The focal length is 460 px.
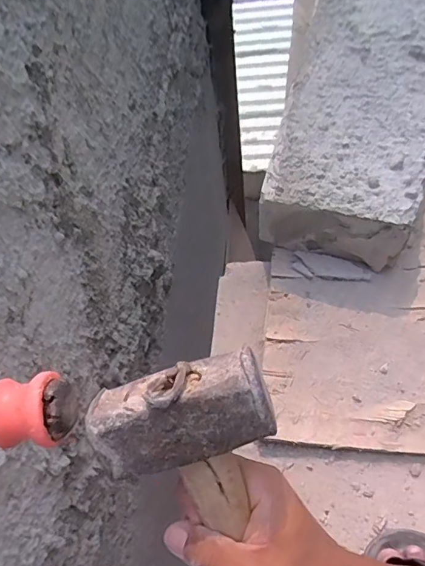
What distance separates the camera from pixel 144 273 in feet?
2.478

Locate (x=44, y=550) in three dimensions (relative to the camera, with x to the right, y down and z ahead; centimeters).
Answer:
(-17.2, 27.6, 46.3)

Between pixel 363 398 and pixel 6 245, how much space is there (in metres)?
0.431

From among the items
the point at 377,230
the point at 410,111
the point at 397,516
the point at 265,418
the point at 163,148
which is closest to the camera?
the point at 265,418

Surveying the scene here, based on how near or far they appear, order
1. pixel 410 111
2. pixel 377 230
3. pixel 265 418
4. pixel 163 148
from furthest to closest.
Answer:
pixel 163 148
pixel 410 111
pixel 377 230
pixel 265 418

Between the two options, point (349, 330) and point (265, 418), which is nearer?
point (265, 418)

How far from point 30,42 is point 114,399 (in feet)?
1.168

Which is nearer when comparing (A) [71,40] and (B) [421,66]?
(A) [71,40]

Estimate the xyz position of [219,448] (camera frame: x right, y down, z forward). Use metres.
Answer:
(0.004, 0.084, 0.228)

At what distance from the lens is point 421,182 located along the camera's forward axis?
587 millimetres

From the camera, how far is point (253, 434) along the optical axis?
0.226m

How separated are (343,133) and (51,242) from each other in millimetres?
402

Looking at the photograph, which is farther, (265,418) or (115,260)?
(115,260)

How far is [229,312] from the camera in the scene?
2.191 feet

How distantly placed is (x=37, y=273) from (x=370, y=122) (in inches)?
18.49

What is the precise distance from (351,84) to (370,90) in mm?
28

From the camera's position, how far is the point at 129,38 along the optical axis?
73.2 cm

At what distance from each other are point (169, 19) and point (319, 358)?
2.400 ft

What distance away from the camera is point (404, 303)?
0.619 m

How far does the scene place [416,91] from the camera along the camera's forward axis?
66.7cm

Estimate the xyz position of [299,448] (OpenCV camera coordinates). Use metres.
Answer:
(0.110, 0.209, 0.557)

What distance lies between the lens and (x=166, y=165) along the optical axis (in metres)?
0.919

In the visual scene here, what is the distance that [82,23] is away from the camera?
56.3cm
